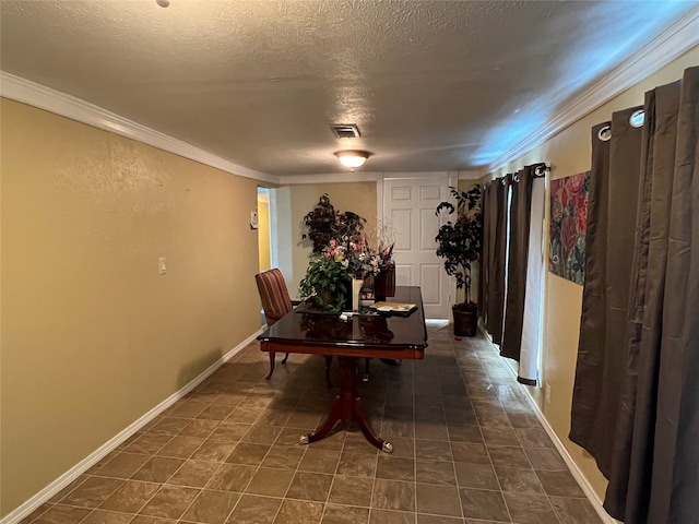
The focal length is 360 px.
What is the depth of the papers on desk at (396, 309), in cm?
288.3
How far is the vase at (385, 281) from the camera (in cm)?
333.4
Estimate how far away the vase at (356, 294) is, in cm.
290.0
